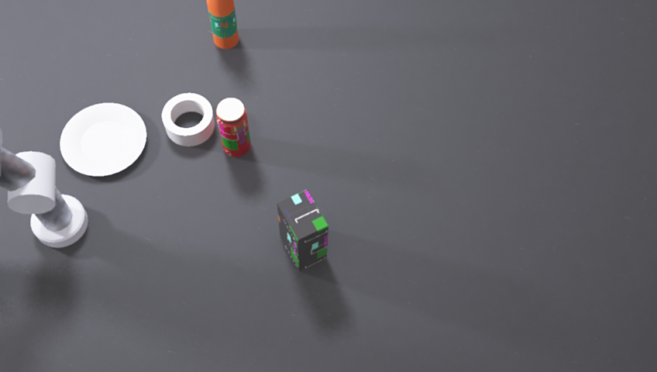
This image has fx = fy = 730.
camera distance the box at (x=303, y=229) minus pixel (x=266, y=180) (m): -0.23
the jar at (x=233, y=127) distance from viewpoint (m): 1.51
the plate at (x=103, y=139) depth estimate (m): 1.63
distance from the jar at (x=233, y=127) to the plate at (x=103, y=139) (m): 0.33
